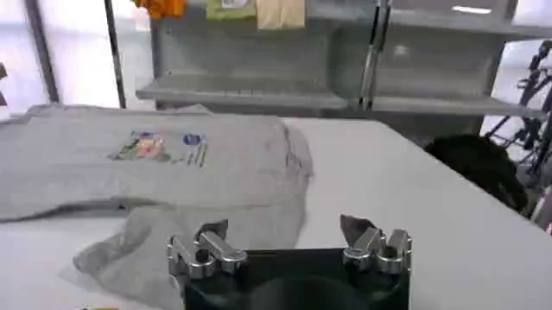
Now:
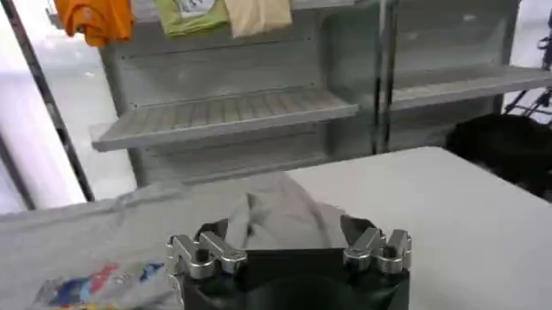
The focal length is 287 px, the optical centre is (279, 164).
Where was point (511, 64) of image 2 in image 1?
[492, 97]
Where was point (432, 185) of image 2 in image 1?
[360, 135]
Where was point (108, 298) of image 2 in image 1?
[163, 140]
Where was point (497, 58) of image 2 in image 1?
[480, 90]
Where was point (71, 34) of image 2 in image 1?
[138, 6]
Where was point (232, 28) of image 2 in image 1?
[258, 21]
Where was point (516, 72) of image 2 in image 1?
[489, 103]
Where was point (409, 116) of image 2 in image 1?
[396, 124]
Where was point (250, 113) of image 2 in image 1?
[260, 91]
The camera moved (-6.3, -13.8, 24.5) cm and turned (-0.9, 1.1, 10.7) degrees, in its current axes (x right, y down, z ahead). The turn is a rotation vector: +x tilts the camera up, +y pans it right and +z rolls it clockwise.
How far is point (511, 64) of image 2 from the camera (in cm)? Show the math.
Same point in image 1: (492, 97)
Lens distortion: small
Corrected for the turn = (492, 97) rotated by (0.9, -1.1, -10.7) degrees = (468, 56)
Disparity in x = 468 - 511 = -43 px
Pixels from centre = 468 - 279 = 189 px
Depth = (focal length * move right - pixels from centre * move ahead) / disparity = (287 * (-6.3) - 189 * 24.5) / (-43) = (-1808.1 - 4630.5) / (-43) = -6438.6 / (-43) = 149.7 cm
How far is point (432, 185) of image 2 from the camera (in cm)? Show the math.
Same point in image 1: (360, 135)
Lens distortion: small
Corrected for the turn = (360, 135) rotated by (0.9, -1.1, -10.7) degrees = (347, 117)
Disparity in x = 347 - 432 = -85 px
Pixels from centre = 347 - 279 = 68 px
Depth = (focal length * move right - pixels from centre * move ahead) / disparity = (287 * (-6.3) - 68 * 24.5) / (-85) = (-1808.1 - 1666) / (-85) = -3474.1 / (-85) = 40.9 cm
